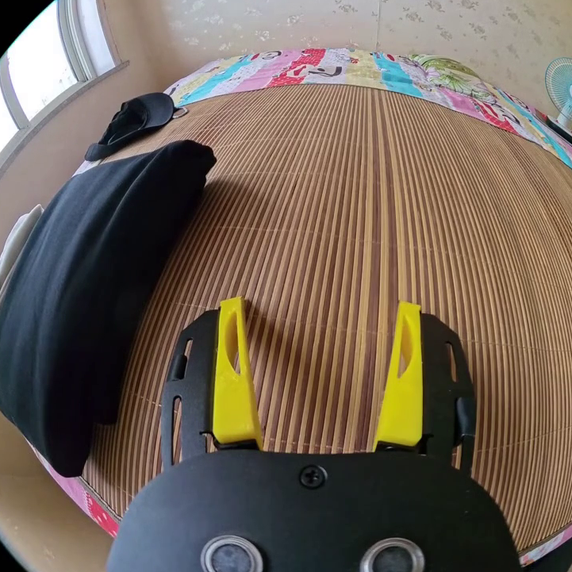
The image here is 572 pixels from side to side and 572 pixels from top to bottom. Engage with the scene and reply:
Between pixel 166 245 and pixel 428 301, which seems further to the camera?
pixel 166 245

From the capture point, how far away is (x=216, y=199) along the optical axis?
0.257 meters

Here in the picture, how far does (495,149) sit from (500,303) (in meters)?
0.369

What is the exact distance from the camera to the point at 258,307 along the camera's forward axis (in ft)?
0.598

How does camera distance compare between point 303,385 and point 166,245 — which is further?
point 166,245

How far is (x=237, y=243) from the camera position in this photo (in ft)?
0.714

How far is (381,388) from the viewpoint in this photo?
0.132m

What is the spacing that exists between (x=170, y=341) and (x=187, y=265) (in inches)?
2.99

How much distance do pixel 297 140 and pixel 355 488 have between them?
1.211 feet

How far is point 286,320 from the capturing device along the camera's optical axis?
0.173 meters

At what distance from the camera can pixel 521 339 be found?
0.409 ft

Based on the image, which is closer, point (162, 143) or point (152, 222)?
point (152, 222)

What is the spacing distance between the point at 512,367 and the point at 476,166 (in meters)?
0.304

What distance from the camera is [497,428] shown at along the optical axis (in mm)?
99

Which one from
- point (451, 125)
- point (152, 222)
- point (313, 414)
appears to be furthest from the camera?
point (451, 125)

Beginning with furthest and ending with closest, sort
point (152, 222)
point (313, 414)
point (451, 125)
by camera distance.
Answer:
point (451, 125) → point (152, 222) → point (313, 414)

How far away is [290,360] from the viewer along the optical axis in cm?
15.8

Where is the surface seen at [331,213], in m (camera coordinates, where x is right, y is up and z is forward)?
(0.044, 0.073, 0.216)

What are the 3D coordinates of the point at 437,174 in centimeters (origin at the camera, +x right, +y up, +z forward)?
(19.0, 15.1, 22.9)

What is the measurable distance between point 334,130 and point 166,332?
0.352 m

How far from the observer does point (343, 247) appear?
195 mm

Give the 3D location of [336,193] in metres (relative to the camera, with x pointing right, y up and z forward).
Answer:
(0.052, 0.101, 0.230)

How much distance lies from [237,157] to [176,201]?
12.6cm
